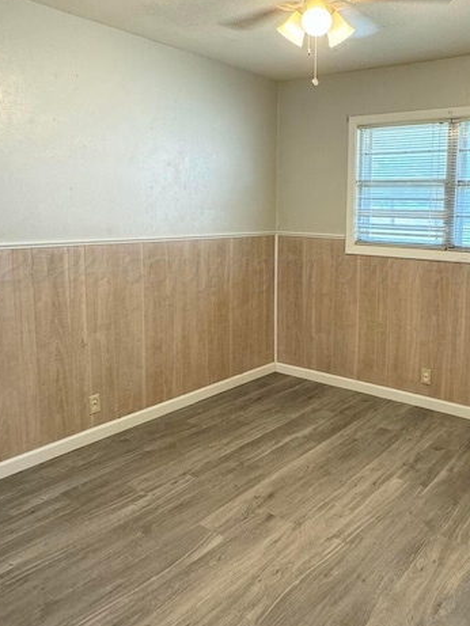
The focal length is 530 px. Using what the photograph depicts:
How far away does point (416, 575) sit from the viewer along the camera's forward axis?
7.10 feet

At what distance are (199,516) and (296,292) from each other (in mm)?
2328

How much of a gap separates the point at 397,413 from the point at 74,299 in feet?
7.66

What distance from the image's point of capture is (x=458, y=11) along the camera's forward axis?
2513 millimetres

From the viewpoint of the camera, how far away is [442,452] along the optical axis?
10.4 ft

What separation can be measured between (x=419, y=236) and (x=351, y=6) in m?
1.79

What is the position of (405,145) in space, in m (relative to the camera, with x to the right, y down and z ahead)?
(1.28, -1.26, 3.73)

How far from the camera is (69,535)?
8.46ft

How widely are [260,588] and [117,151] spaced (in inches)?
100

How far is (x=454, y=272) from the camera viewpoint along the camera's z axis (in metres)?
3.57

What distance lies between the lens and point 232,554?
2.36 metres

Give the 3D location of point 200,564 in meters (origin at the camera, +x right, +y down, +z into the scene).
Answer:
(-0.12, 1.03, 2.32)

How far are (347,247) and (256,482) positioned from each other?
204cm

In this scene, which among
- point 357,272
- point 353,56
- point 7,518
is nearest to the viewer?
point 7,518

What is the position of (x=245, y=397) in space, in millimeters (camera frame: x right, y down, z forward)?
(104, 642, 4210)

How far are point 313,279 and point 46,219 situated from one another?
2.17 meters

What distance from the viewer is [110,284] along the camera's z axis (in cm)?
347

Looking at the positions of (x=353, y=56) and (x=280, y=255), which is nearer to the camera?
(x=353, y=56)

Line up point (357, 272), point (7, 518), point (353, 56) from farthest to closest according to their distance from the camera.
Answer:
point (357, 272)
point (353, 56)
point (7, 518)

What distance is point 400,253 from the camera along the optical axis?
3.84 meters

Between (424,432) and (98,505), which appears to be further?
(424,432)

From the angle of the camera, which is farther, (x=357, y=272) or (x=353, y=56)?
(x=357, y=272)

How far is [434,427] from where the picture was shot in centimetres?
352
